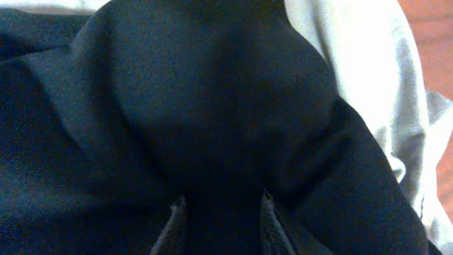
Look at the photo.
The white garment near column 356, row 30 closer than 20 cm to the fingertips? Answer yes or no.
yes

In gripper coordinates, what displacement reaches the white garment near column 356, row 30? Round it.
0.09 m to the right, then 0.07 m up, then 0.09 m forward

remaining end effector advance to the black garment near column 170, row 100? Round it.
0.03 m

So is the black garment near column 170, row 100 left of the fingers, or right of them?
left

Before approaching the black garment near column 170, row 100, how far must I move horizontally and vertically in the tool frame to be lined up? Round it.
0.03 m to the left, then 0.04 m up

